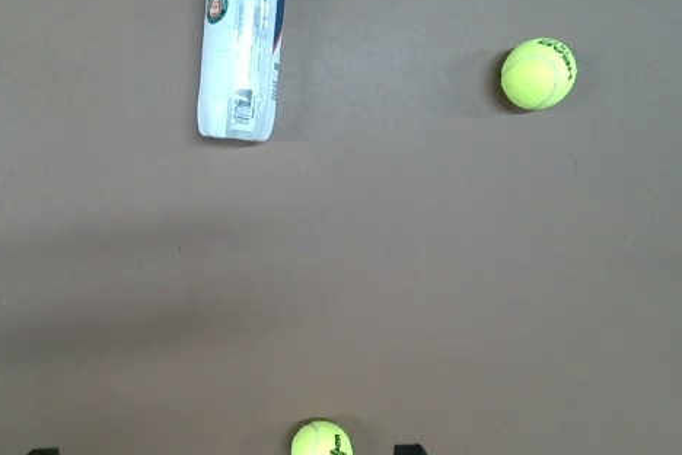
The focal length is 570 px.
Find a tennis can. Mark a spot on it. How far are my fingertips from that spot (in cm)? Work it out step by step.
Where the fingertips would meet: at (228, 454), depth ≈ 16.4 cm
Tennis can: at (244, 18), depth ≈ 50.7 cm
Forward = object depth − fingertip depth = 50.7 − 16.4 = 34.3 cm
Right of the fingertips ≈ -0.9 cm
Down from the fingertips ≈ -26.7 cm
Straight-line distance = √(forward² + right² + down²) = √(34.3² + (-0.9)² + (-26.7)²) = 43.5 cm
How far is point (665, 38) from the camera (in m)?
0.57
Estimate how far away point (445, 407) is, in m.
0.65
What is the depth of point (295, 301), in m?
0.62
